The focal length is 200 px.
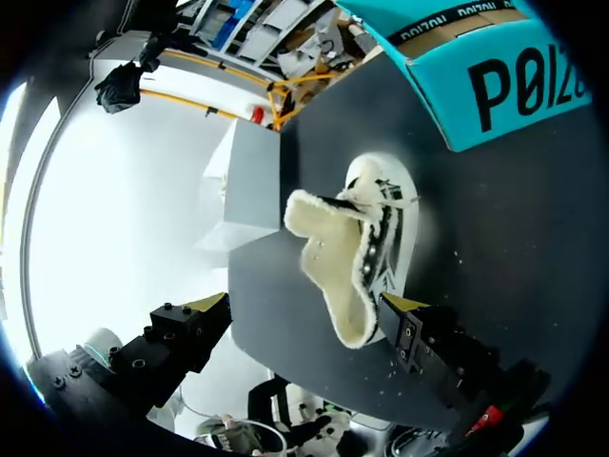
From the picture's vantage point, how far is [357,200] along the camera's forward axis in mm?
198

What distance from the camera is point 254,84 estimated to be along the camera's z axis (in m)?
1.776

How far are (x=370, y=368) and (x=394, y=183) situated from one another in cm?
26.7

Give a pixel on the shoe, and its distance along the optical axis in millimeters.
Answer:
(375,247), 191 millimeters

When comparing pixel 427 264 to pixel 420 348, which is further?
pixel 427 264

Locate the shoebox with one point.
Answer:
[485,86]

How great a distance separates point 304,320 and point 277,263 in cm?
15.2

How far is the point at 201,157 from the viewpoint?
1534 millimetres

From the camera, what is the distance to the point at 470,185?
0.175m

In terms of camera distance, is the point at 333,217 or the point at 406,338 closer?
the point at 406,338

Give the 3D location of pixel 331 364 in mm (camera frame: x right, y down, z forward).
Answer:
(46, 246, 296)

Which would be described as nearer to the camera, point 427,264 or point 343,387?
point 427,264

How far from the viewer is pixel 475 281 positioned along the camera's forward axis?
0.520 feet

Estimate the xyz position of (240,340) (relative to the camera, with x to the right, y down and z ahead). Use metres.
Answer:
(-0.235, 0.409, 0.613)

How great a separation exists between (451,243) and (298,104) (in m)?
2.131

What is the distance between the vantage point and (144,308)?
1.018 meters

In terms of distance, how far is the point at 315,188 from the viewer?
15.54 inches

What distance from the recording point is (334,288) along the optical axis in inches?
9.58

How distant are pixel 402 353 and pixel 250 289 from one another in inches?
21.76
